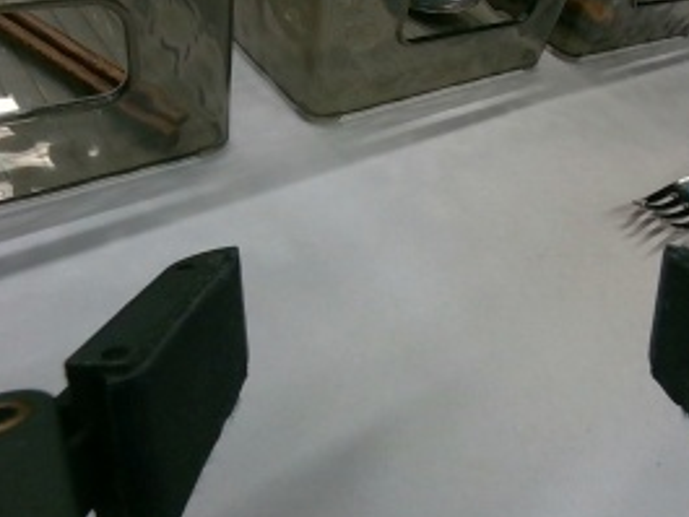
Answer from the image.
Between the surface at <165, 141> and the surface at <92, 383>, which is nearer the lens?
The surface at <92, 383>
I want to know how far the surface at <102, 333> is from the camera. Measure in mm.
73 mm
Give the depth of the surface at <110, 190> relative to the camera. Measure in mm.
188 mm
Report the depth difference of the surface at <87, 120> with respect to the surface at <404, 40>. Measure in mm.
-50 mm
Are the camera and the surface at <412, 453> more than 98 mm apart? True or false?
True
